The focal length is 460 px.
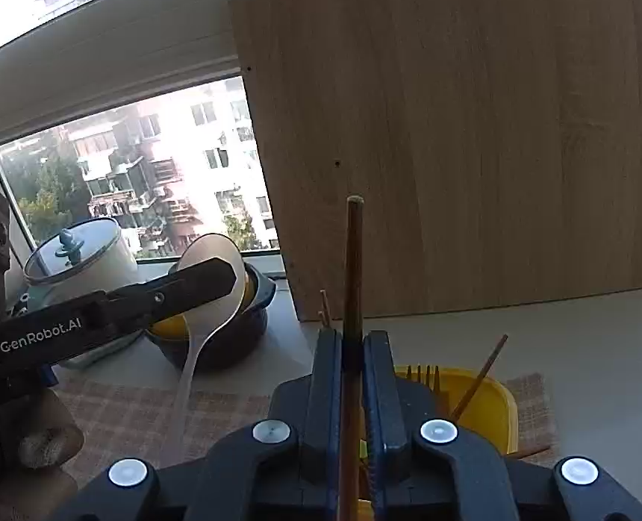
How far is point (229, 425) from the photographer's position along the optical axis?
0.479 m

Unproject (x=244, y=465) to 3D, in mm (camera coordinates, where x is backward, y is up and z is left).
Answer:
(-73, -36, 13)

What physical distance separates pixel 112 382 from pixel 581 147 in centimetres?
65.3

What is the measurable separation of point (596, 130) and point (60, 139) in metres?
0.790

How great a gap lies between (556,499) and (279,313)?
578 millimetres

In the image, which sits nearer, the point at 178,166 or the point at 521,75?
the point at 521,75

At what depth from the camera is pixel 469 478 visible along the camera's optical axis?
6.9 centimetres

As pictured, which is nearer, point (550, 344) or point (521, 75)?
point (521, 75)

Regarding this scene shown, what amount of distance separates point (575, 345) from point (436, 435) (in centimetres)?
47.0

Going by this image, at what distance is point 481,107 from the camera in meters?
0.439

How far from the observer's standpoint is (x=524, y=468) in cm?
7.4

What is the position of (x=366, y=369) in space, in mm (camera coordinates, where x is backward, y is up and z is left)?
(-105, -26, -11)

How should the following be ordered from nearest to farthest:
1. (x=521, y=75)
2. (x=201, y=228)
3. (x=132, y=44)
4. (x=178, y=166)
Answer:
(x=521, y=75), (x=132, y=44), (x=178, y=166), (x=201, y=228)

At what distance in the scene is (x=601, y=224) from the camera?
1.537ft

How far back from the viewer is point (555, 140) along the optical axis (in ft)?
1.434

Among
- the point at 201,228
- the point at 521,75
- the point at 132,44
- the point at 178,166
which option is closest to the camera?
the point at 521,75

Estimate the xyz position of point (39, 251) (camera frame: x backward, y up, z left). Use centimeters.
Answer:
(-61.4, 0.4, 43.6)

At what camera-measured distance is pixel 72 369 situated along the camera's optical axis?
0.602m

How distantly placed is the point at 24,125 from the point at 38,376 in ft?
2.095

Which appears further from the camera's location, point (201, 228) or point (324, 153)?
point (201, 228)

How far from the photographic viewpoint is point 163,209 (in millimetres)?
720

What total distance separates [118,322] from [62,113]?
57.4 centimetres

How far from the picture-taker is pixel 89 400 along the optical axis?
543 mm
